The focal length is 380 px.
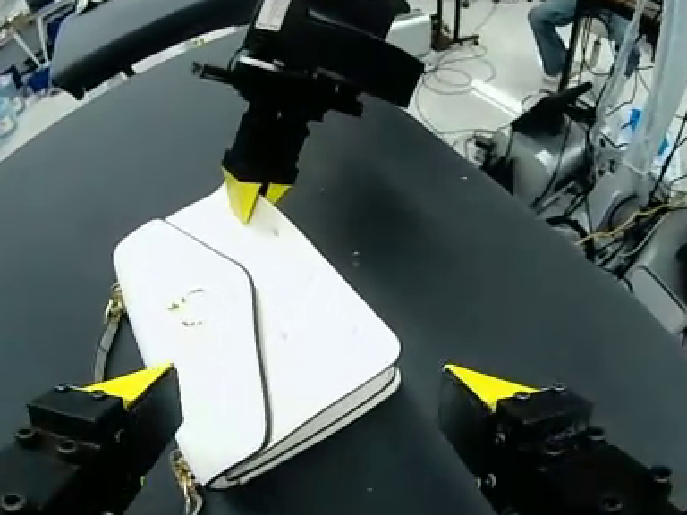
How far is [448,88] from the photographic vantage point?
73.63 inches

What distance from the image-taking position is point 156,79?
21.43 inches

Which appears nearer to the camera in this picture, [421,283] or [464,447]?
[464,447]

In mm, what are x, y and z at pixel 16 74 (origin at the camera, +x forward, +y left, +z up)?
(2697, 3653, 2068)

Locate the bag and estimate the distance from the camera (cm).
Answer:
(254,335), 21.0 cm

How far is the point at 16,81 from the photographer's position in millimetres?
2700

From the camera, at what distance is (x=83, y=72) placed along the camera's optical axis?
75.6 cm

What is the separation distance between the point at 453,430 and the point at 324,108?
0.217 meters

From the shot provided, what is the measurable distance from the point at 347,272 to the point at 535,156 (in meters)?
0.915

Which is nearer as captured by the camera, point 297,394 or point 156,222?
point 297,394

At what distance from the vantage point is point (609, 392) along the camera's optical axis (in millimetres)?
217

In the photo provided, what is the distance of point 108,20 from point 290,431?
1.430 metres

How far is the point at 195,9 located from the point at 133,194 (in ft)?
2.622

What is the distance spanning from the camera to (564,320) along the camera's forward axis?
0.255m

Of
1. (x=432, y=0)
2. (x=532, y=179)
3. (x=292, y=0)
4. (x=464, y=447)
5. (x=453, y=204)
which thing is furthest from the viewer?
(x=432, y=0)

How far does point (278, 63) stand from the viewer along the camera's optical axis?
197 millimetres

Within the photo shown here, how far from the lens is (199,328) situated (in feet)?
0.712

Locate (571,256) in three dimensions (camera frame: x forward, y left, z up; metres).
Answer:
(0.287, -0.199, -0.001)
